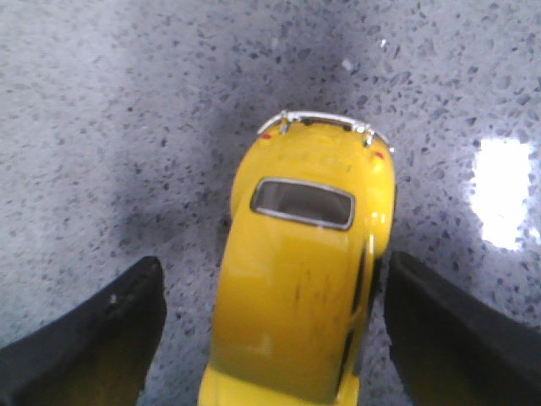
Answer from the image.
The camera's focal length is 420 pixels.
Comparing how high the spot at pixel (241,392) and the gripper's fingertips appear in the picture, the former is lower.
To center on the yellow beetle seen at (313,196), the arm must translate right.
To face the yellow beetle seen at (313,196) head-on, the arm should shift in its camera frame up.
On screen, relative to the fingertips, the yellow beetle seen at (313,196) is higher.
